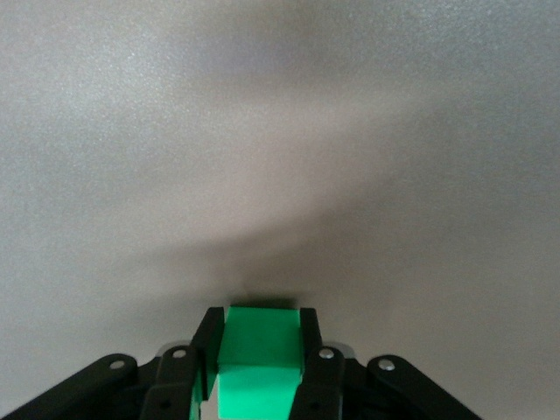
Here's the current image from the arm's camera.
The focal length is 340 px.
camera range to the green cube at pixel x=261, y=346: 14.9 centimetres
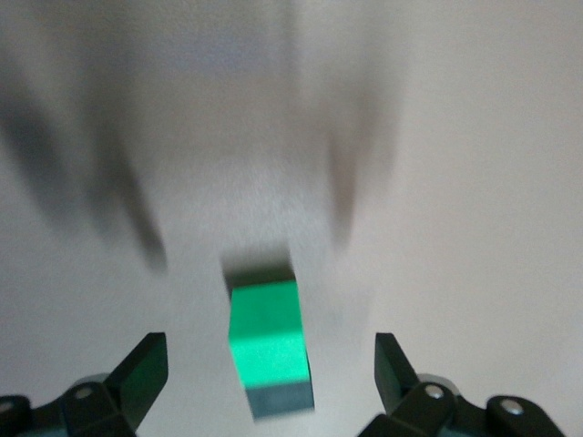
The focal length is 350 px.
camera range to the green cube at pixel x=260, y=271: 19.1 centimetres
